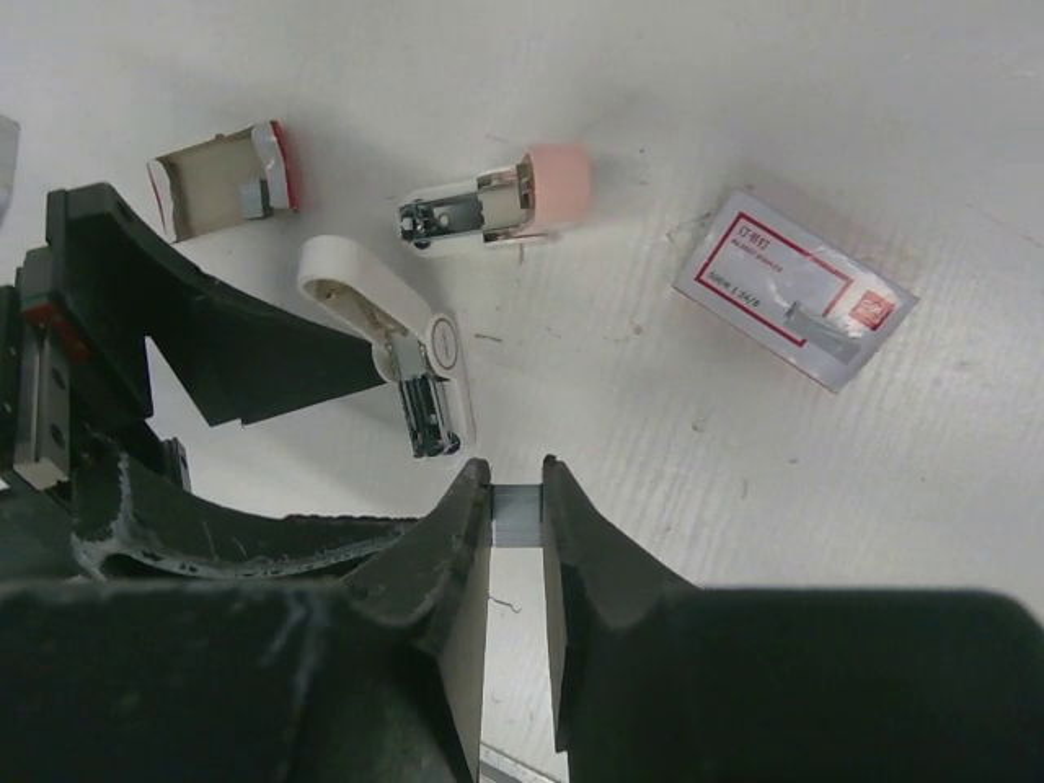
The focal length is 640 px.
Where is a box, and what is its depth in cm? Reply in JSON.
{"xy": [788, 289], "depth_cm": 20.9}
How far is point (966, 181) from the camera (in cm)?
19.7
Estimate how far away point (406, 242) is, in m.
0.26
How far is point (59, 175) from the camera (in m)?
0.32
